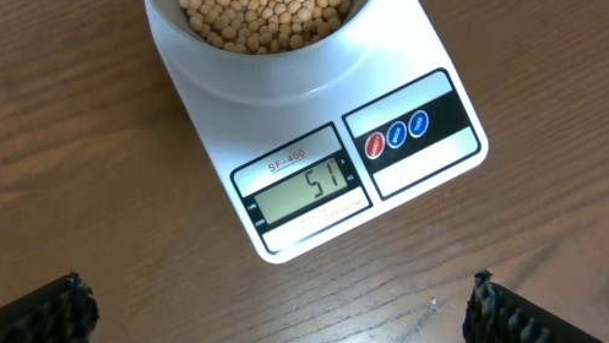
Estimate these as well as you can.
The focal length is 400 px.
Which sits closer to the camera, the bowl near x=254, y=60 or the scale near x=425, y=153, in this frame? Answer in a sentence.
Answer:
The bowl sits closer.
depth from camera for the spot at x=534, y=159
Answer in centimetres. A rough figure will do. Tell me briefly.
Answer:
Roughly 25cm from the viewpoint.
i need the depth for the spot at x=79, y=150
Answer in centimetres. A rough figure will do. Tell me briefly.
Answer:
Looks like 25cm.
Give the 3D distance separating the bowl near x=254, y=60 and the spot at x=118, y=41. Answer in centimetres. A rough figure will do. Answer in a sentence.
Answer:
The distance is about 12cm.
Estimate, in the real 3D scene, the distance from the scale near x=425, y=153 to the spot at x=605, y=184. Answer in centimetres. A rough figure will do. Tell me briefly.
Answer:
Around 12cm.
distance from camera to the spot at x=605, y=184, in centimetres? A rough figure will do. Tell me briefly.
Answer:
Approximately 25cm.
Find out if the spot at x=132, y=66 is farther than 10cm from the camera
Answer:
Yes
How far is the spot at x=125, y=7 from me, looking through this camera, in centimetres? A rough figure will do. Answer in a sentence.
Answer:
It's 25cm away.
